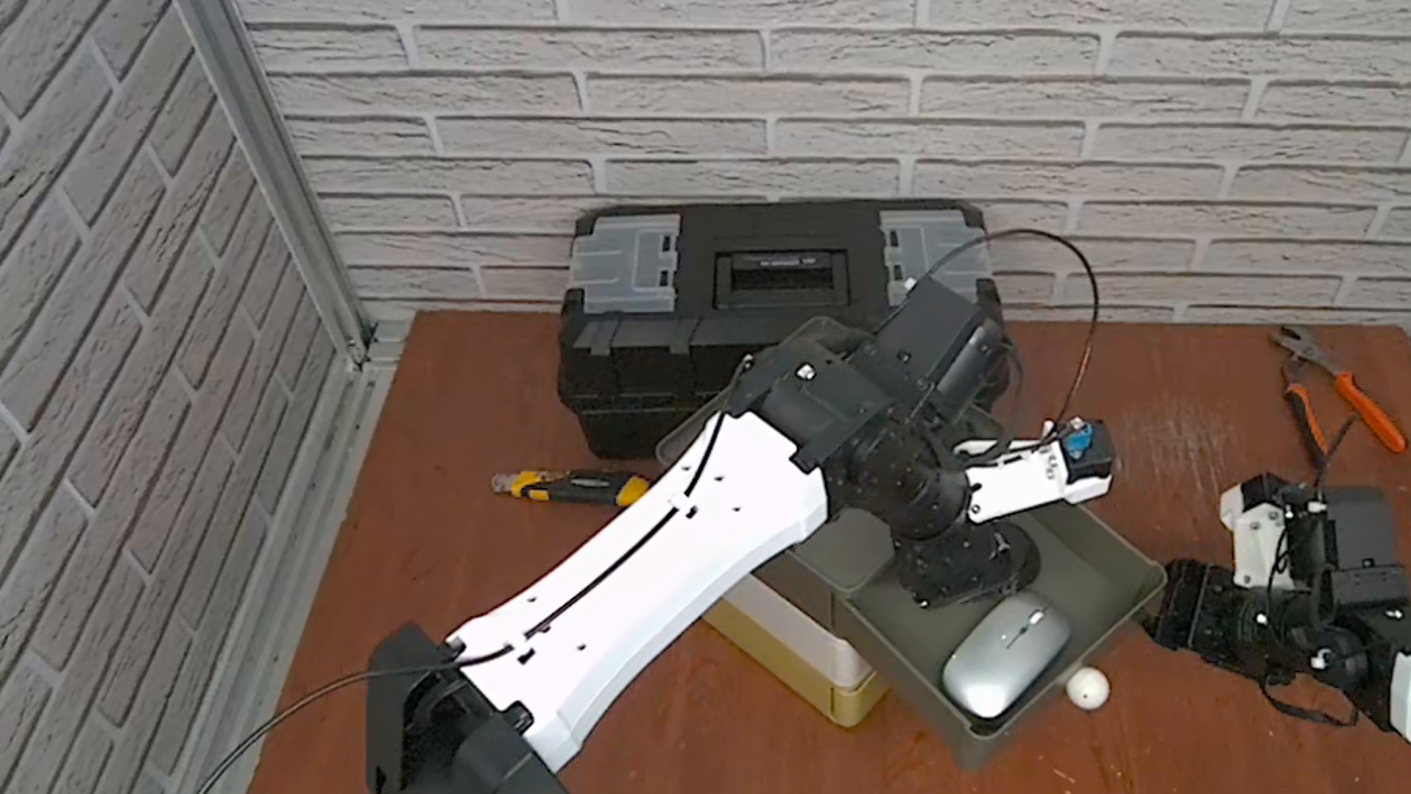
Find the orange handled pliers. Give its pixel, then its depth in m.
(1297, 361), 1.207 m
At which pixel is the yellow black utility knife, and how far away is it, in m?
(535, 485), 1.087 m
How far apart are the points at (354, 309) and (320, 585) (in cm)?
34.3
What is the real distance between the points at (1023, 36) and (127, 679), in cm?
91.3
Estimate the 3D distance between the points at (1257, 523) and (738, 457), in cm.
47.1
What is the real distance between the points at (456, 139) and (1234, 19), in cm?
72.4
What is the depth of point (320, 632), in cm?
100.5
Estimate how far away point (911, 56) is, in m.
1.021
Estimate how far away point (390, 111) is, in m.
1.061
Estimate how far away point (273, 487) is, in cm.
111.6
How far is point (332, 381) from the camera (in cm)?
124.3
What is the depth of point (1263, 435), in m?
1.149
